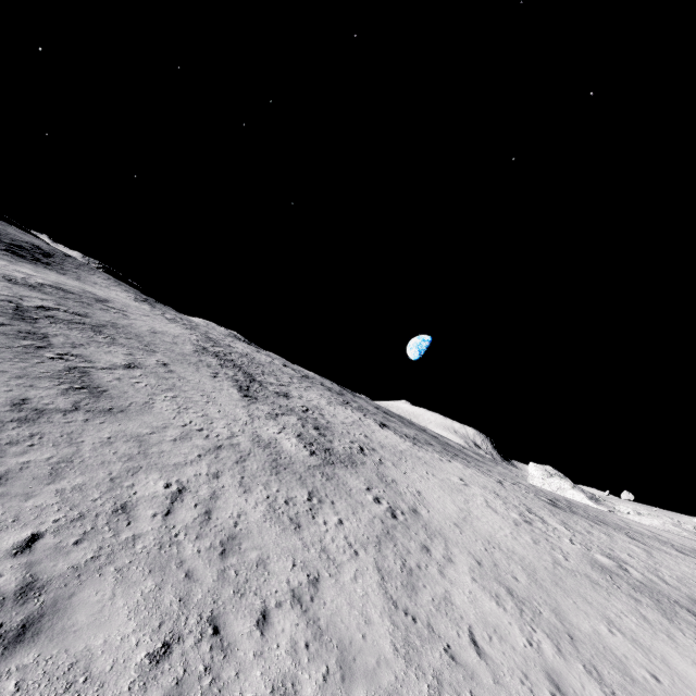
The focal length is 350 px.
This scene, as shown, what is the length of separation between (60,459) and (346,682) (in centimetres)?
962

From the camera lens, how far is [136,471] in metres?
11.1

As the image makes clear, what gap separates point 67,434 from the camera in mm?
11516

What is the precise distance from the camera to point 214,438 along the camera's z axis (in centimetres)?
1586

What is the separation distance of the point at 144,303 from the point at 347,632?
251 feet

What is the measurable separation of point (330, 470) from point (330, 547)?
6.50 m

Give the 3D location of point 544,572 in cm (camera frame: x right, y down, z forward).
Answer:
(830, 949, 1471)

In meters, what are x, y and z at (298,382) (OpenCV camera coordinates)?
(-7.11, 4.92, 50.03)

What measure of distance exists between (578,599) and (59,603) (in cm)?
1648

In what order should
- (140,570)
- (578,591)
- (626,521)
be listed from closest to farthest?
1. (140,570)
2. (578,591)
3. (626,521)

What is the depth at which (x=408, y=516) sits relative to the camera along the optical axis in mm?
15719

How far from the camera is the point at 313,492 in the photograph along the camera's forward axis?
47.7ft

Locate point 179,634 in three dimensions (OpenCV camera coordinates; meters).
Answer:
(-3.26, 5.55, 6.74)

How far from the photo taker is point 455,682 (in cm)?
795

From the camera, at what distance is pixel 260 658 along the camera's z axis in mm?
6875

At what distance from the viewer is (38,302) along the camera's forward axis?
83.5ft

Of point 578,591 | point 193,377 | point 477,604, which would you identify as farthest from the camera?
point 193,377

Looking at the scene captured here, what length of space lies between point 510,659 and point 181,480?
10.9 meters

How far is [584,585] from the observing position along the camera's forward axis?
1471cm

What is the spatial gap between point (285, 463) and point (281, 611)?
8.34m

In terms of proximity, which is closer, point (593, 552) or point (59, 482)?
point (59, 482)

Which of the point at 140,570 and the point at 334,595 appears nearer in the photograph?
the point at 140,570

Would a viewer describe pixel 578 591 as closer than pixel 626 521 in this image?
Yes
